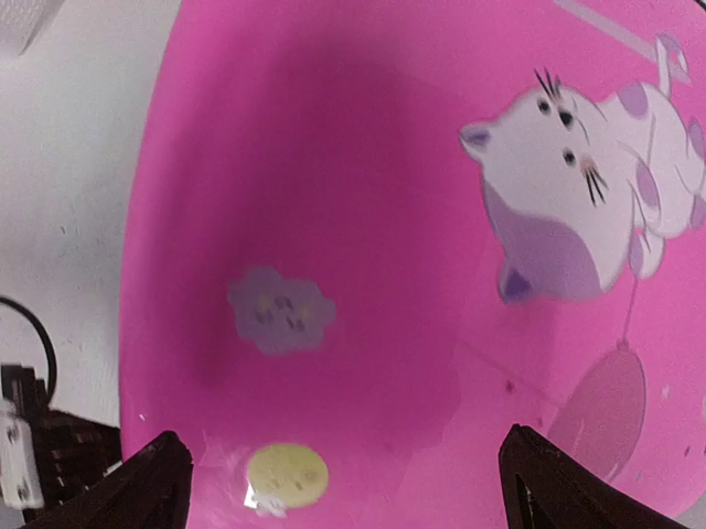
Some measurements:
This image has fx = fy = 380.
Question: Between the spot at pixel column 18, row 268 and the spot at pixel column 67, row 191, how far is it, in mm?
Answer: 103mm

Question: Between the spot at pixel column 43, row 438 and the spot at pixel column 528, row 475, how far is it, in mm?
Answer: 158mm

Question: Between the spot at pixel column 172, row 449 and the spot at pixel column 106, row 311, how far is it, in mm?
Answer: 294mm

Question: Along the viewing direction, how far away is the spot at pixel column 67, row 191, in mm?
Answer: 303mm

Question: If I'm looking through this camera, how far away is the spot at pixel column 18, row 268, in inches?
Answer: 11.7in

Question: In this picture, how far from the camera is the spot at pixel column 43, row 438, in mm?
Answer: 99mm

